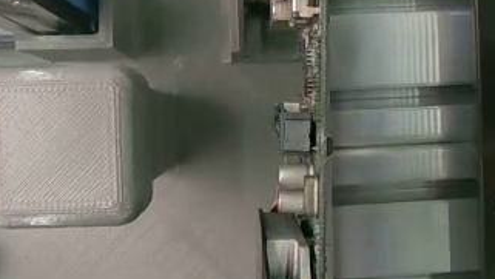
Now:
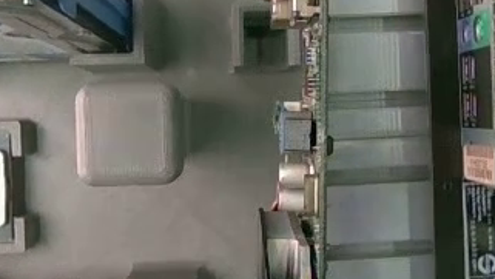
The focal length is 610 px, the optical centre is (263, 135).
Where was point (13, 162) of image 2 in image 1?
out of view
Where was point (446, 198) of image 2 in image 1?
out of view
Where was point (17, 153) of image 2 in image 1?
out of view
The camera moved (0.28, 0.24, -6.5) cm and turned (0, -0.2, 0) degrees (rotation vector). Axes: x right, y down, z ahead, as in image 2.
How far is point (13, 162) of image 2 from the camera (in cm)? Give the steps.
Match in image 1: out of view, so can't triangulate
Depth by eye ≈ 30.0 cm
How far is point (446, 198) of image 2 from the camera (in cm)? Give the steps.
Match in image 1: out of view, so can't triangulate
Depth by eye ≈ 30.6 cm
